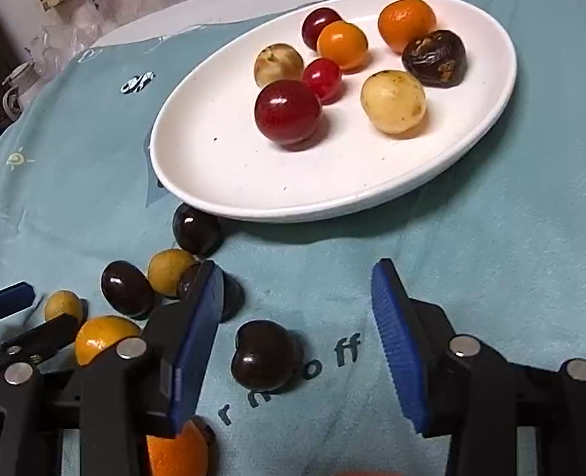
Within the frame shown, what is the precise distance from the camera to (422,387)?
0.071 meters

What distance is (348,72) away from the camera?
11.31 inches

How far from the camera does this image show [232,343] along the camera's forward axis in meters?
0.188

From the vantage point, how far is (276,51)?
0.281 meters

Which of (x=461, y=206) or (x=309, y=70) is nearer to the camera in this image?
(x=461, y=206)

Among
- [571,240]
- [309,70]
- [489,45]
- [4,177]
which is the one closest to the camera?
[571,240]

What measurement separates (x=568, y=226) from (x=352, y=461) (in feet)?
0.427

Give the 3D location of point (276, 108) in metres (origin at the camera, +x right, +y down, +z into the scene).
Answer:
(-0.010, -0.077, 0.231)

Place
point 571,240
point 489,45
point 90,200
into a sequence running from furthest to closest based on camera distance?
point 90,200 > point 489,45 > point 571,240

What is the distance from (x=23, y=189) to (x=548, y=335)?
46.8 cm

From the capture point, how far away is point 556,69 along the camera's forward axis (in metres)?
0.192

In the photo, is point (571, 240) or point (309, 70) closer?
point (571, 240)

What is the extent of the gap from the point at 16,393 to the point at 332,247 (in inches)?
6.22

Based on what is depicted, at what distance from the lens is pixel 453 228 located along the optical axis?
0.181m

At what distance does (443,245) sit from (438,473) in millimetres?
102

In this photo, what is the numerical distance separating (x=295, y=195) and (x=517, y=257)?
12.3 centimetres

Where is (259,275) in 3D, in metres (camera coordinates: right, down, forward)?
(-0.017, 0.020, 0.207)

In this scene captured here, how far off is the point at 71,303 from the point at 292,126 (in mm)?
177

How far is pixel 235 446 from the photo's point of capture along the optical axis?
15.4cm

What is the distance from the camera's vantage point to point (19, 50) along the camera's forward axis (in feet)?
4.288

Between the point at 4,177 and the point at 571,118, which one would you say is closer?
the point at 571,118

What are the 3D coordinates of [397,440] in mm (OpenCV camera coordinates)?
(37, 76, 133)

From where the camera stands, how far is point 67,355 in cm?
21.5
